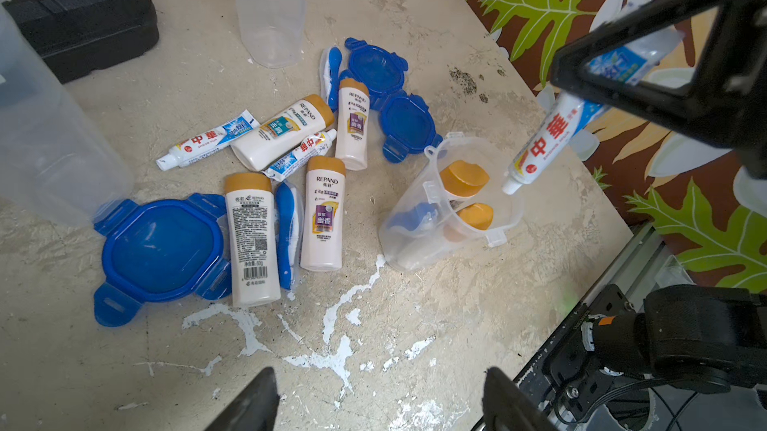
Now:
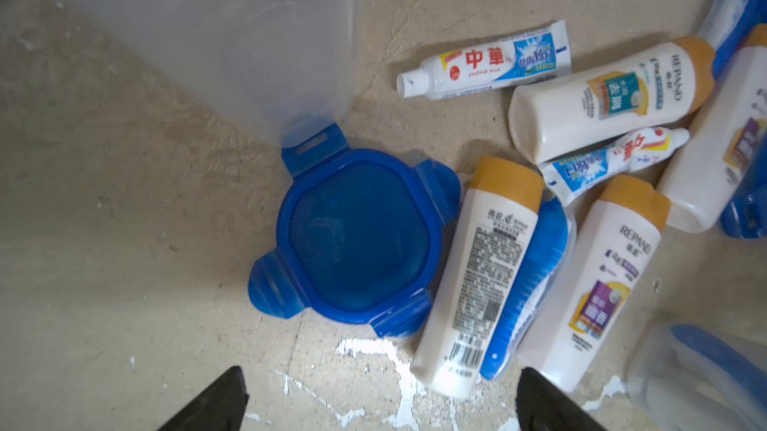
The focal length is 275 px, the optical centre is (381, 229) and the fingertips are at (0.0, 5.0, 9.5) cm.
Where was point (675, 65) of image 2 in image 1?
[303, 107]
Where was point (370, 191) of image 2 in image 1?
[163, 221]
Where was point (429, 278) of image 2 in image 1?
[220, 248]
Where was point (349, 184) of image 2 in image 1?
[147, 224]
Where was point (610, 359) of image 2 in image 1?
[370, 247]
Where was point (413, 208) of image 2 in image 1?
[194, 218]
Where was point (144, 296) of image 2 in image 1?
[3, 363]
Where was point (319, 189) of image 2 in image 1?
[127, 234]
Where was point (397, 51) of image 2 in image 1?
[157, 153]
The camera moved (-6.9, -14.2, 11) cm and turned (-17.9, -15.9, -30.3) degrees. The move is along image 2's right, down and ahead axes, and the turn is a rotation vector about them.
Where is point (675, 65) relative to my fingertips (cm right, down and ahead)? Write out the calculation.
In image 1: (303, 107)
Lens distortion: small
With the camera's turn undone = (303, 107) rotated by (17.9, 15.9, 30.3) degrees = (483, -21)
Shift in x = 483 - 675 = -192 px
Pixels from centre = 483 - 381 = 102 px
Depth = (focal length × move right - pixels from centre × move ahead) / shift = (275 × (-6.9) - 102 × 11) / (-192) = (-1897.5 - 1122) / (-192) = -3019.5 / (-192) = 15.7 cm
Right of the camera ≈ 16.9 cm
Down from the camera ≈ -8.8 cm
Offset = (right, down, depth) - fingertips = (16.9, -8.8, 15.7) - (0.0, 5.0, 9.5) = (16.9, -13.8, 6.2) cm
Would closing now pinch that exact spot? no
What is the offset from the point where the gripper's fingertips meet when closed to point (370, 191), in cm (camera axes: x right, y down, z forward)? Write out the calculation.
In image 1: (163, 221)
Lens distortion: small
With the camera's turn undone = (163, 221) rotated by (17.9, 15.9, 30.3) degrees = (300, 55)
Shift in y = 55 - 191 = -136 px
Pixels from centre = 55 - 229 = -174 px
Depth = (focal length × move down - pixels from centre × move ahead) / shift = (275 × (-14.2) - (-174) × 11) / (-136) = (-3905 - (-1914)) / (-136) = -1991 / (-136) = 14.6 cm
Right of the camera = (x - centre x) × depth / focal length = (370 - 381) × 14.6 / 275 = -0.6 cm
Down from the camera = (y - centre y) × depth / focal length = (191 - 229) × 14.6 / 275 = -2.0 cm
Offset = (right, down, depth) - fingertips = (-0.6, -2.0, 14.6) - (0.0, 5.0, 9.5) = (-0.6, -7.0, 5.1) cm
Would closing now pinch that exact spot? no
